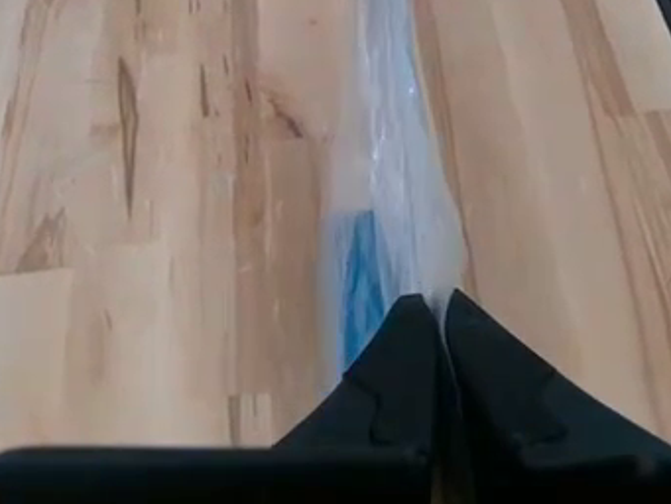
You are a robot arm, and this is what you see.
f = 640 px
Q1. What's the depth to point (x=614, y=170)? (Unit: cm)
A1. 30.6 centimeters

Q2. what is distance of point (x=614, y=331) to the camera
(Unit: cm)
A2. 27.2 centimeters

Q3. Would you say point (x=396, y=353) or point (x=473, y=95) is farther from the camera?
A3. Point (x=473, y=95)

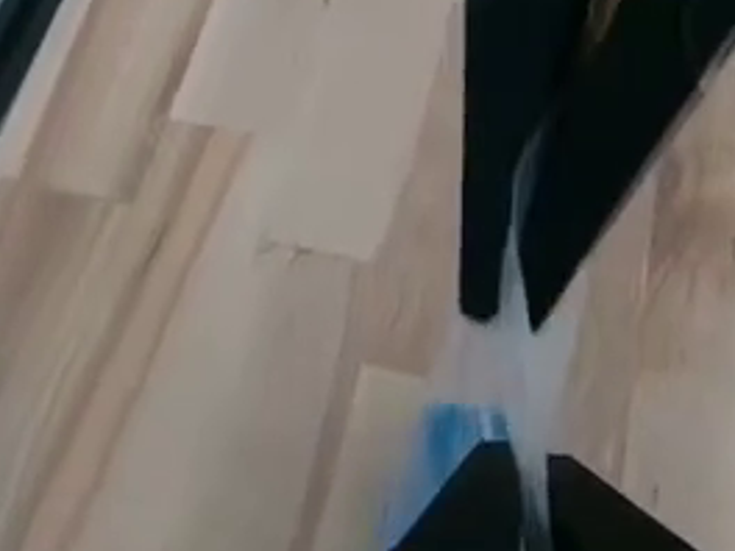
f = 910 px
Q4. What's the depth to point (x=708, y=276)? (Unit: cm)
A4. 30.5 centimeters

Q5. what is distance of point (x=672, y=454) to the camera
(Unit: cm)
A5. 27.7 centimeters

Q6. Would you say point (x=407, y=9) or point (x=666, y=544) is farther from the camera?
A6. Point (x=407, y=9)

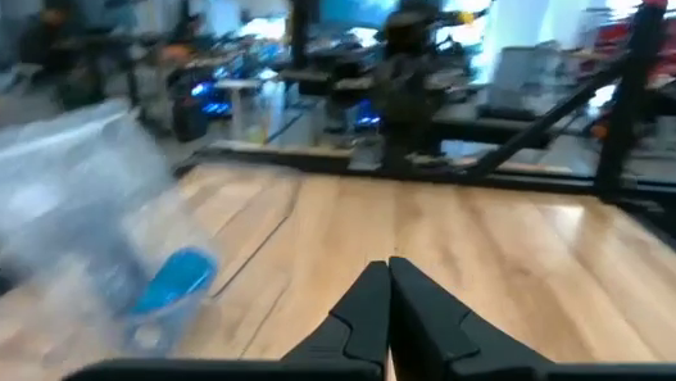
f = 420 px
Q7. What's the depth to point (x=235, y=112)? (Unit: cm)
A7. 372.2 centimeters

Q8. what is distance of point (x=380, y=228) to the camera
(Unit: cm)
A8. 54.1 centimeters

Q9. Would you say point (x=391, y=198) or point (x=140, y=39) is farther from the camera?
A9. Point (x=140, y=39)

